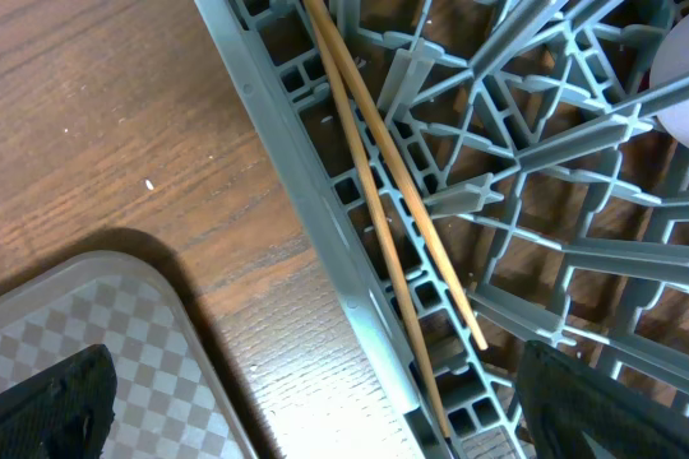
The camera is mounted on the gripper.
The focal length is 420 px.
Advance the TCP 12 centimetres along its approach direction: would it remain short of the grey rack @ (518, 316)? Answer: no
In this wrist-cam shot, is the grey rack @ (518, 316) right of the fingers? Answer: yes
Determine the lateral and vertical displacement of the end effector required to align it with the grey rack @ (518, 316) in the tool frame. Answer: right: 8.2 centimetres, down: 2.7 centimetres
